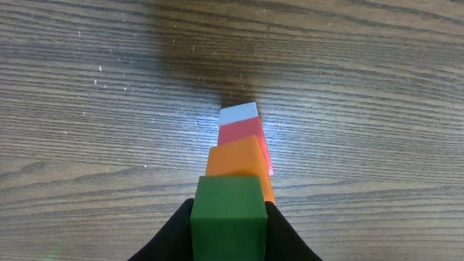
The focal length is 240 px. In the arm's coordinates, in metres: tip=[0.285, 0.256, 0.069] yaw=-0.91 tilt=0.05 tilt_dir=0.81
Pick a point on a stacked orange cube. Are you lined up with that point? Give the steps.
Stacked orange cube: at (235, 161)
Spot straight below the gripper: (231, 205)
Error right in the image: about 0.001 m
Error up in the image: about 0.013 m
Image right, in the arm's axes = (cos(yaw), sin(yaw)) = (cos(-0.91), sin(-0.91)) = (0.614, -0.790)
Image up, in the arm's axes = (-sin(yaw), cos(yaw)) = (0.790, 0.614)
Move = error right * image right + error up * image up = 0.001 * (0.614, -0.790) + 0.013 * (0.790, 0.614) = (0.011, 0.007) m
Target = tip + move = (0.285, 0.256) + (0.011, 0.007) = (0.296, 0.263) m
Length of the move = sqrt(0.011^2 + 0.007^2) = 0.013 m
Lined up (within 0.02 m)? 0.013 < 0.02, so yes
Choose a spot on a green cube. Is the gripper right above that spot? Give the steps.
Green cube: at (226, 199)
Spot straight below the gripper: (231, 205)
Error right in the image: about -0.002 m
Error up in the image: about 0.012 m
Image right, in the arm's axes = (cos(yaw), sin(yaw)) = (cos(-0.91), sin(-0.91)) = (0.614, -0.790)
Image up, in the arm's axes = (-sin(yaw), cos(yaw)) = (0.790, 0.614)
Move = error right * image right + error up * image up = -0.002 * (0.614, -0.790) + 0.012 * (0.790, 0.614) = (0.008, 0.009) m
Target = tip + move = (0.285, 0.256) + (0.008, 0.009) = (0.293, 0.265) m
Length of the move = sqrt(0.008^2 + 0.009^2) = 0.012 m
Lined up (within 0.02 m)? 0.012 < 0.02, so yes
